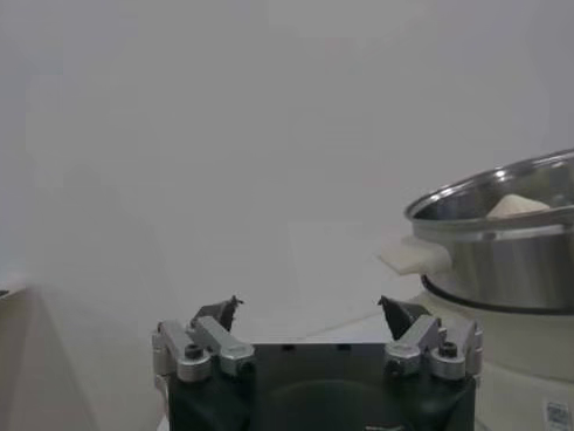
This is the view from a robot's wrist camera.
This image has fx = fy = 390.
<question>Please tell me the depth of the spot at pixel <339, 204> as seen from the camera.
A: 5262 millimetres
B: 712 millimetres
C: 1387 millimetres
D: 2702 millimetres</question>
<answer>B: 712 millimetres</answer>
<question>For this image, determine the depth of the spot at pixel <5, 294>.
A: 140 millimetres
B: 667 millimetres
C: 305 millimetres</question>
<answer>B: 667 millimetres</answer>
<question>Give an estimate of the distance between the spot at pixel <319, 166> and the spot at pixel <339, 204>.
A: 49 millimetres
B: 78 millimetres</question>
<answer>B: 78 millimetres</answer>
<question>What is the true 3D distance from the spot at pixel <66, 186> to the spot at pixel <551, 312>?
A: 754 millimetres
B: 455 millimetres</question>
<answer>A: 754 millimetres</answer>
